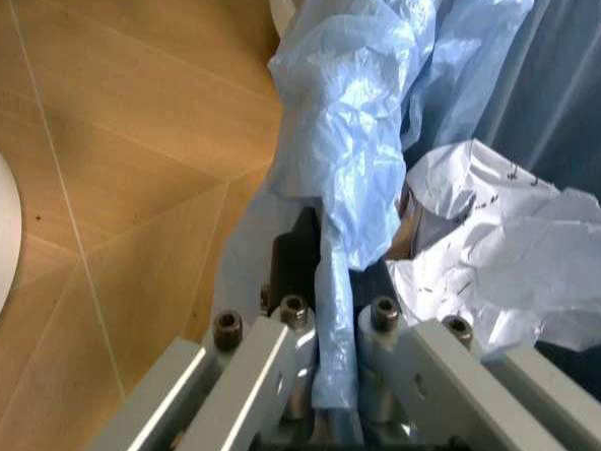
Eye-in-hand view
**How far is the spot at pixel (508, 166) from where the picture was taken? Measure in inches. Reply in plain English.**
The spot at pixel (508, 166) lies at roughly 8.0 inches from the camera.

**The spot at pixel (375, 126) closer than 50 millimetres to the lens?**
No

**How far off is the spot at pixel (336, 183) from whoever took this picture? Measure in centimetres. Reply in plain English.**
The spot at pixel (336, 183) appears at a camera distance of 10.3 centimetres.

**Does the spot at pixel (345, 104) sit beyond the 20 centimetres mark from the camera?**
No

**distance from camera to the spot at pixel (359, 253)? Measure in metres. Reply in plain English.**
The spot at pixel (359, 253) has a depth from the camera of 0.106 metres.

